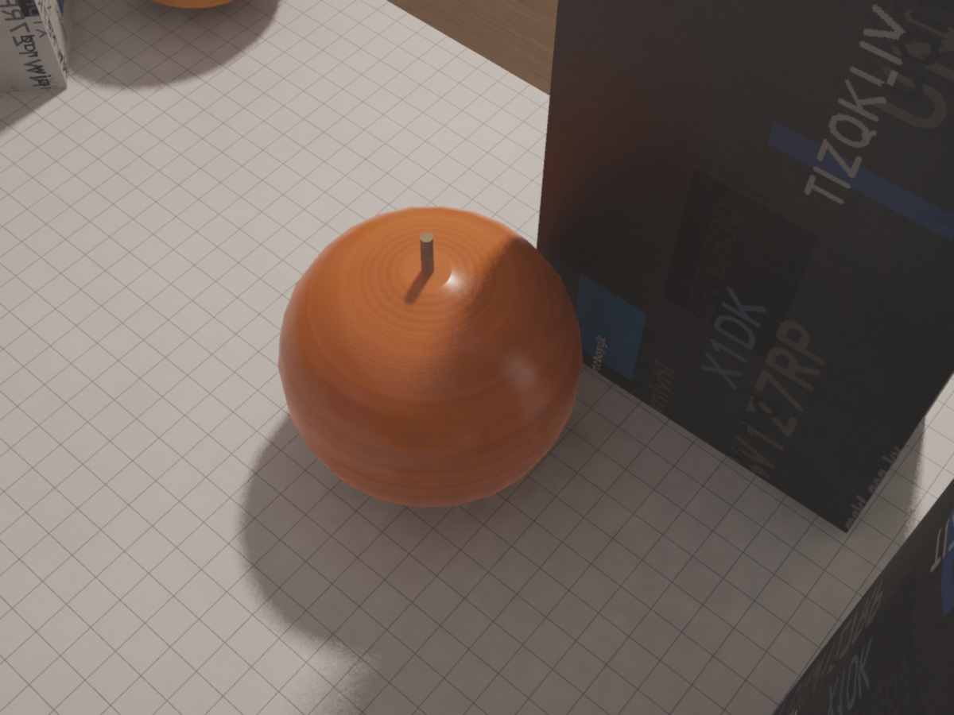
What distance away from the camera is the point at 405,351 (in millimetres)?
216

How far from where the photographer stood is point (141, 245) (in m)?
0.301

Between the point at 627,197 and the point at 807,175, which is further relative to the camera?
the point at 627,197

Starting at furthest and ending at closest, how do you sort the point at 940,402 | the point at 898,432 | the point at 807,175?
the point at 940,402 > the point at 898,432 > the point at 807,175

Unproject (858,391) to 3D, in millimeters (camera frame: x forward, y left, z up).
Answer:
(221, -74, -7)

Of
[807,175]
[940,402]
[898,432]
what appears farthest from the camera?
[940,402]

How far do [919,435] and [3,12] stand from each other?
26.1 cm

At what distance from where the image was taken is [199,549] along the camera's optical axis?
25.3 cm

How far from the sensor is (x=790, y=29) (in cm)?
17.5

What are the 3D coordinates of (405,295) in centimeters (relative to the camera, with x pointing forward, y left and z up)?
(21.9, 1.4, 1.2)

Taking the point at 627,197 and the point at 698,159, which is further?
the point at 627,197

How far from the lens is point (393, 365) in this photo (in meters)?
0.216

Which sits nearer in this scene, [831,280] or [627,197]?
[831,280]

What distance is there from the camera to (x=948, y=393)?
27.9 centimetres

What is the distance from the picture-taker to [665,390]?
265 mm

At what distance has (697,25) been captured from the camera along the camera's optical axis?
18.6cm

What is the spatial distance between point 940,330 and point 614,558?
90 millimetres

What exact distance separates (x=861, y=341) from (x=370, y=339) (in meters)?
0.091

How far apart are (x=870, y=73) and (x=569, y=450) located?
0.123 meters

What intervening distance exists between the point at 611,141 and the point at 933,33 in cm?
7.1

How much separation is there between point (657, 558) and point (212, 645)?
0.098 meters

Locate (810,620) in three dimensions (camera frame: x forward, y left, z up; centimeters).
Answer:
(24.6, -7.2, -5.7)

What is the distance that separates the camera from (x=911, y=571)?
0.123m
